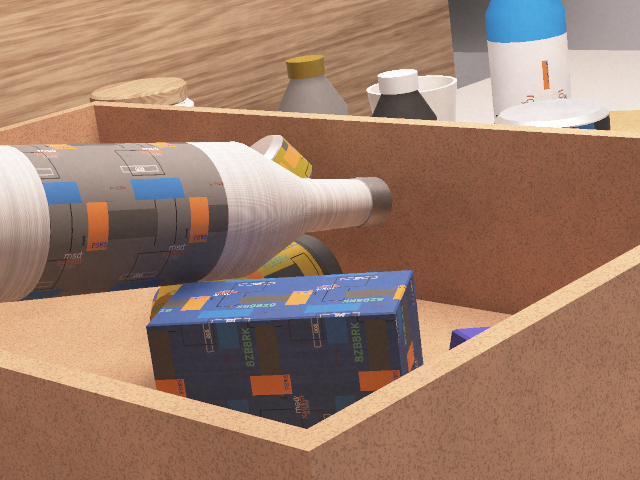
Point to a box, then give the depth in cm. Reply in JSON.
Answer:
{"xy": [287, 342], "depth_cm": 69.7}

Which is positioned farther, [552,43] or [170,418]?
[552,43]

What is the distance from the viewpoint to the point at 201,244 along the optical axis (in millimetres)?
743

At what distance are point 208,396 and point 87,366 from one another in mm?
201

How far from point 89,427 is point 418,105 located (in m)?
0.599

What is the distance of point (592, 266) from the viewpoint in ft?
2.748

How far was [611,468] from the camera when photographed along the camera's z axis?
58.7 cm

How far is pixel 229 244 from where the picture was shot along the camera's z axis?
2.485 ft

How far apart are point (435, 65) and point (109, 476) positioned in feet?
4.667

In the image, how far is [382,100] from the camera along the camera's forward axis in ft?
3.571

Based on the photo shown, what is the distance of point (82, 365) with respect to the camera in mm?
897

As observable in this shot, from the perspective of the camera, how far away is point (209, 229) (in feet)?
2.440

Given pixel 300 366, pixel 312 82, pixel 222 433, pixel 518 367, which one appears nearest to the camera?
pixel 222 433

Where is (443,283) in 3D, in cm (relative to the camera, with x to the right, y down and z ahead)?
(7.9, 2.8, 92.0)

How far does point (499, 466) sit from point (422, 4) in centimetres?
139.5

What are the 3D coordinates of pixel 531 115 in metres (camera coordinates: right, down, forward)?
(0.136, -0.080, 0.928)

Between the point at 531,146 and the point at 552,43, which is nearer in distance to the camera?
the point at 531,146

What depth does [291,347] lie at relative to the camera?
0.697 m
